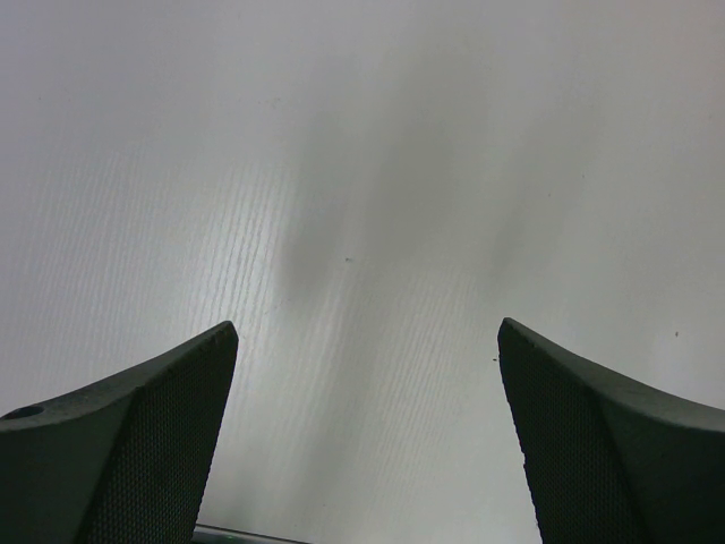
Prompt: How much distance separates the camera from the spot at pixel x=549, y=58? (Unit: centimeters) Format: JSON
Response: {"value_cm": 28.2}

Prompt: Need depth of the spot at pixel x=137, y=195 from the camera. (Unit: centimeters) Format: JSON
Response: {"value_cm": 26.4}

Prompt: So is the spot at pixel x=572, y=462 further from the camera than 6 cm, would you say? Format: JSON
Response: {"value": true}

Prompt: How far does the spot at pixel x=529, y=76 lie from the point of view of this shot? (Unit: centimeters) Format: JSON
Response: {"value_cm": 28.2}

